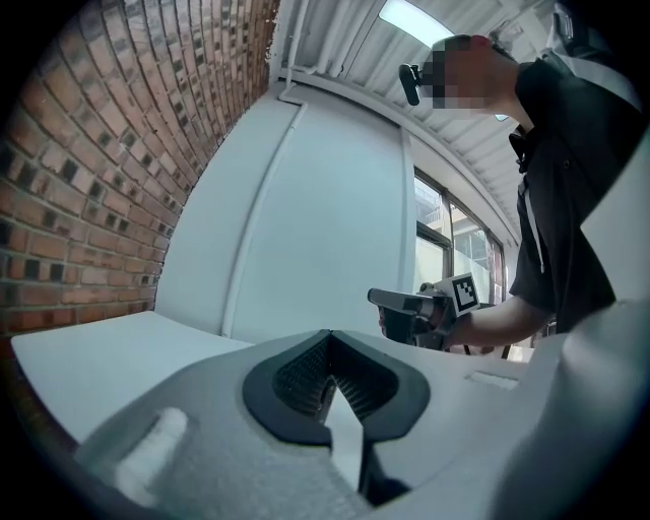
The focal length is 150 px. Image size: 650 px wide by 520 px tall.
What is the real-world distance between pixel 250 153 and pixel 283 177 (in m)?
0.26

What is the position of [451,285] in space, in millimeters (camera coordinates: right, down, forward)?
(197, 46, 204)

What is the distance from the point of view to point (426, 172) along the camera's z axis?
1.57 m

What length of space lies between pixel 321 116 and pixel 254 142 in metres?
0.58

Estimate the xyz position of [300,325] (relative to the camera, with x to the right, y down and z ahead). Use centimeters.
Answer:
(-13.2, 32.9, 69.2)

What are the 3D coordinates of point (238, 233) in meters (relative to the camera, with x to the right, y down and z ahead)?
(-0.426, -0.114, 0.667)

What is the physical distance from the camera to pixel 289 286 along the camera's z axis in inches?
27.78

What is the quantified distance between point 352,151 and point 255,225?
828 millimetres

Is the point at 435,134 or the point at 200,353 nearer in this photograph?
the point at 200,353

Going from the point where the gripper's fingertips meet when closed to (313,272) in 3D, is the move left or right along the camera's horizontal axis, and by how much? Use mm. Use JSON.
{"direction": "left", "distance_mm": 78}

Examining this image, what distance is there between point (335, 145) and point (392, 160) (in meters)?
0.48

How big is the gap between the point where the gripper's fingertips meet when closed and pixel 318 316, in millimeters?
659

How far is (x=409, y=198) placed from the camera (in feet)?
3.33

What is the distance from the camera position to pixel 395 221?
3.112ft

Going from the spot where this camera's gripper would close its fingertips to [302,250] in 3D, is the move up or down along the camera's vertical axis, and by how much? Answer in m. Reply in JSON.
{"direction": "up", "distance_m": 0.086}

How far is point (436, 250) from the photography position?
59.15 inches

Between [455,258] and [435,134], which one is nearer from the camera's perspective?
[435,134]

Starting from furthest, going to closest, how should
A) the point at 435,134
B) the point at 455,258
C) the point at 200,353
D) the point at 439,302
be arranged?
the point at 455,258 → the point at 435,134 → the point at 200,353 → the point at 439,302

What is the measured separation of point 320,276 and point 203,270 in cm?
56.1

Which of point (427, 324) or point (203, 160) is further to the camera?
point (203, 160)

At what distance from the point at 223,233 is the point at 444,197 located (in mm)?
2382

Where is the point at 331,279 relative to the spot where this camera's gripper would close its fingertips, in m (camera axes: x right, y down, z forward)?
(0.012, 0.063, 0.659)

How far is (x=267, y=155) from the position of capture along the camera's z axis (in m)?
0.77

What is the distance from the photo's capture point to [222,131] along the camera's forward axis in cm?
64.9

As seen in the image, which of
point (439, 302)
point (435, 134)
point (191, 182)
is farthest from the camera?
point (435, 134)

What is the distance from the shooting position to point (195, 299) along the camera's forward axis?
1.849ft

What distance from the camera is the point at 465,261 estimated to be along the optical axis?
166.1 cm
